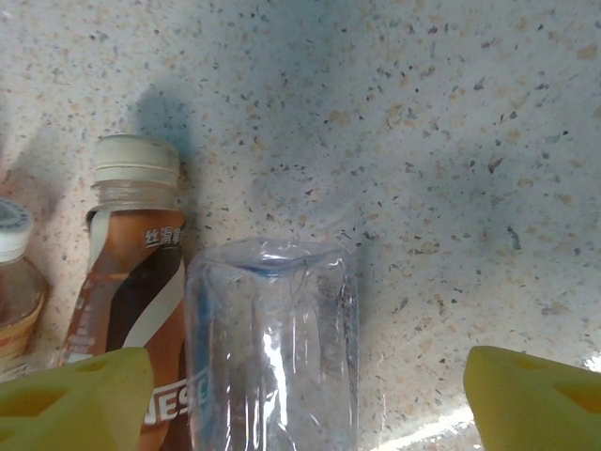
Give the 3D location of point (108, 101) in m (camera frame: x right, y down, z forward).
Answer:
(-0.092, -0.061, 0.174)

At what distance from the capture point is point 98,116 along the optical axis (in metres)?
0.177

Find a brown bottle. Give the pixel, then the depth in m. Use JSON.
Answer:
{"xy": [131, 310], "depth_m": 0.128}

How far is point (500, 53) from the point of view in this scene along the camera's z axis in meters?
0.112

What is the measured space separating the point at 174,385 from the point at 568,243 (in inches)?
5.37

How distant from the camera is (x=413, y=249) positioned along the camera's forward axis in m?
0.128

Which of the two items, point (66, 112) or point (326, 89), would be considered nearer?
point (326, 89)

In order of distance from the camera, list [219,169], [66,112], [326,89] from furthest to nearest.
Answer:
[66,112], [219,169], [326,89]

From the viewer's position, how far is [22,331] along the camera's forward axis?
0.181 meters

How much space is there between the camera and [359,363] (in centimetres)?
14.0

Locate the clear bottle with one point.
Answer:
(272,348)

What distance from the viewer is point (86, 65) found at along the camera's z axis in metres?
0.176

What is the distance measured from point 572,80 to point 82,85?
7.96 inches

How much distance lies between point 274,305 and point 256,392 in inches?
1.51

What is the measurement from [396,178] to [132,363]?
97mm

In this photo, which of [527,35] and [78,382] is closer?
[78,382]

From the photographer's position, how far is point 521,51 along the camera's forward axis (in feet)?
0.361

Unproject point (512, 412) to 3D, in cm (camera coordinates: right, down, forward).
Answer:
(4.3, 3.7, 7.4)

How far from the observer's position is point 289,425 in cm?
15.3
